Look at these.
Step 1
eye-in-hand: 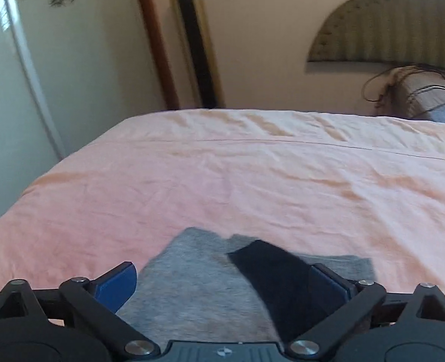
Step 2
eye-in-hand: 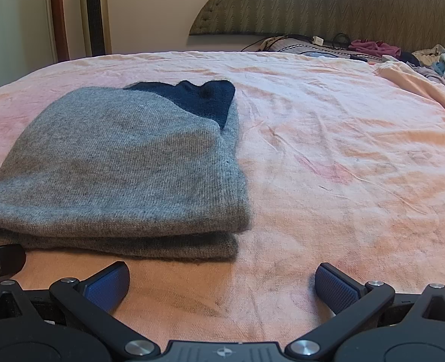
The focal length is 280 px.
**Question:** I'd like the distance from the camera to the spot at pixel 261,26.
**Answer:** 1.267 metres

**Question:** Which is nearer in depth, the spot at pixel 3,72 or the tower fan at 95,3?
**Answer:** the spot at pixel 3,72

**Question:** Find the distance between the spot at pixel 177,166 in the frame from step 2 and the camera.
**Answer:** 0.179 metres

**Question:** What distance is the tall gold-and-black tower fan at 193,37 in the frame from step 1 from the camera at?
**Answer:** 1.036 metres

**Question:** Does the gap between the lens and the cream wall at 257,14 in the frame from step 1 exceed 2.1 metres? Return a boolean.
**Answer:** false

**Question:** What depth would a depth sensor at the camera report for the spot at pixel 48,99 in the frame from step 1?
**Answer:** 0.806 metres

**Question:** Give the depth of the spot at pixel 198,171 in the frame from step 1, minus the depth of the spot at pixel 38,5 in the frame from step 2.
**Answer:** -0.622 metres

